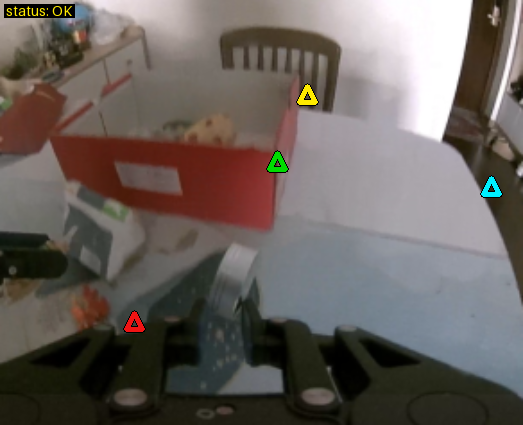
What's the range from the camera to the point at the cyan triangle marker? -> 171.4cm
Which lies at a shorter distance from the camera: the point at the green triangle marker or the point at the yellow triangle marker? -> The point at the green triangle marker
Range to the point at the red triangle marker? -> 26.6cm
